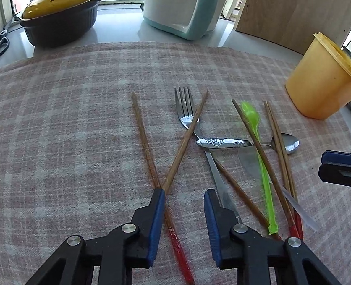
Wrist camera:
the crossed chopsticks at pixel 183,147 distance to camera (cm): 18.8
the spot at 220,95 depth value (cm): 25.1
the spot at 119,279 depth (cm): 4.8
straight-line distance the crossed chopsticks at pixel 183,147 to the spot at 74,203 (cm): 12.4
